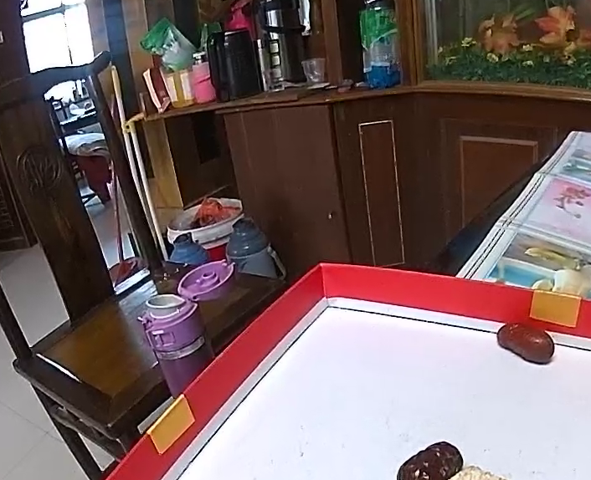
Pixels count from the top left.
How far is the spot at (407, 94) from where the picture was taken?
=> Around 1.46 m.
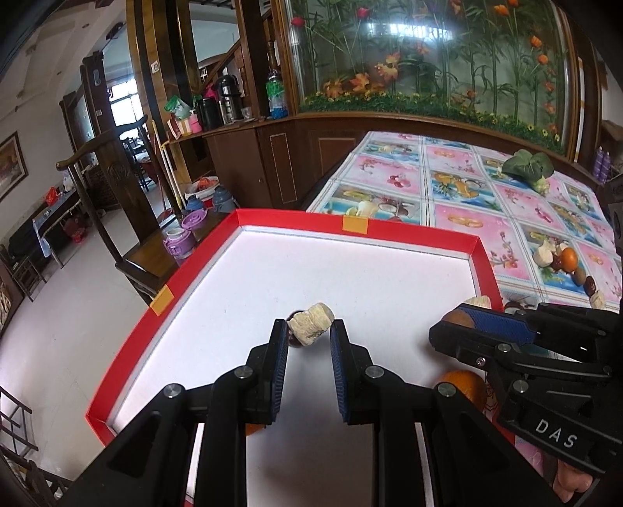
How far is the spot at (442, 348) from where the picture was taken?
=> Around 0.11 m.
